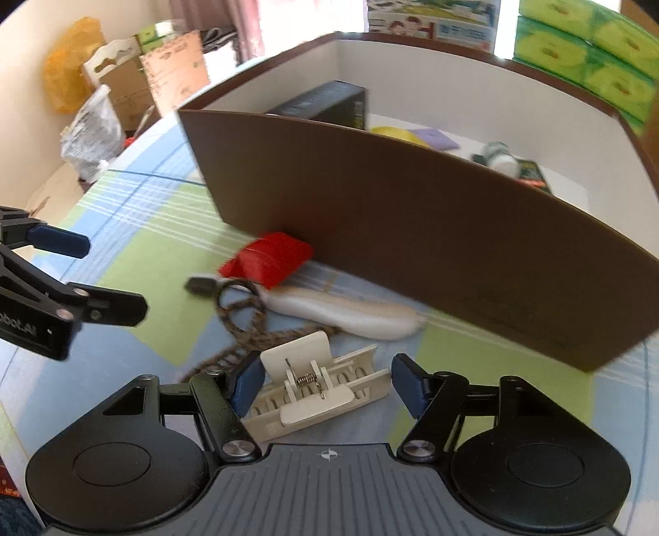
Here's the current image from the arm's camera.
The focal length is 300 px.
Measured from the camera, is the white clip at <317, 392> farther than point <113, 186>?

no

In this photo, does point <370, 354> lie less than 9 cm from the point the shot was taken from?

no

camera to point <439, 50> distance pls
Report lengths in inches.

9.7

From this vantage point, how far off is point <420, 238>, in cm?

16.0

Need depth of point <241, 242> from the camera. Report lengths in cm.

25.7

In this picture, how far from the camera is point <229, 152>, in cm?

18.0

